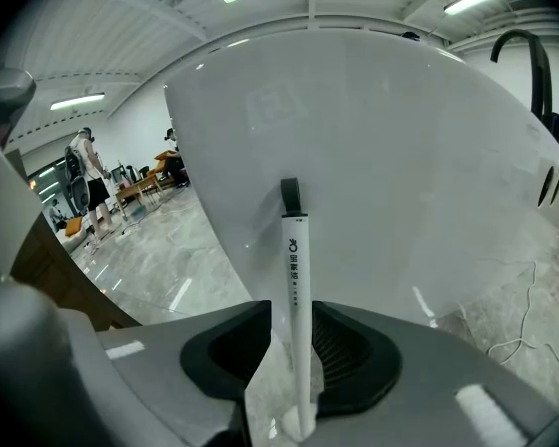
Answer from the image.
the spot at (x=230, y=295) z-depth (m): 0.5
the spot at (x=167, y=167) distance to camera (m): 2.3
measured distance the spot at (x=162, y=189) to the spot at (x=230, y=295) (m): 3.3
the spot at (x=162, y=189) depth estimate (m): 2.8
